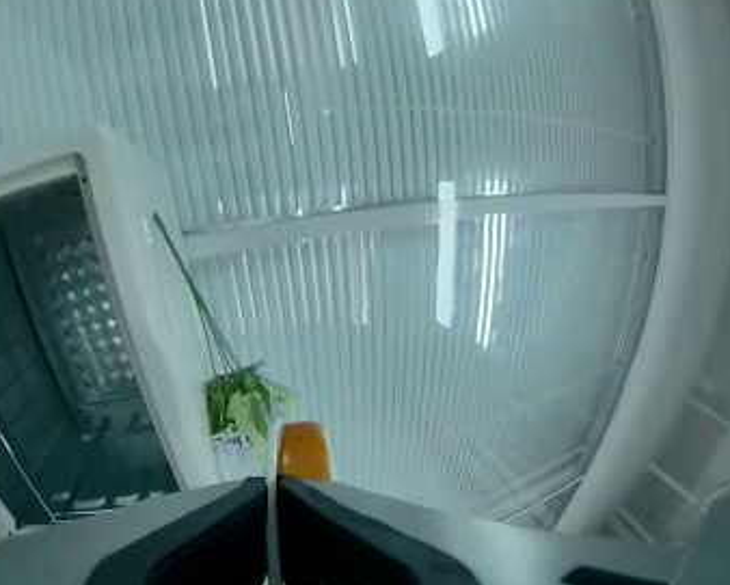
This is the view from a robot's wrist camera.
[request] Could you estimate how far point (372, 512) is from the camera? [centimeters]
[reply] Approx. 7.7 centimeters.
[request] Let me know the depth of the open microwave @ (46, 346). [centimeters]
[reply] Approx. 34.2 centimeters.
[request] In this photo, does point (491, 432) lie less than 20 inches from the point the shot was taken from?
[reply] No.
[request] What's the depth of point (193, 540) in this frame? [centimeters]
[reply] Approx. 5.4 centimeters.
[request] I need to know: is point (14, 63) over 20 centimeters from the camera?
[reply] Yes.
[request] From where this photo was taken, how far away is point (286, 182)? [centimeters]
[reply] Approx. 50.2 centimeters.
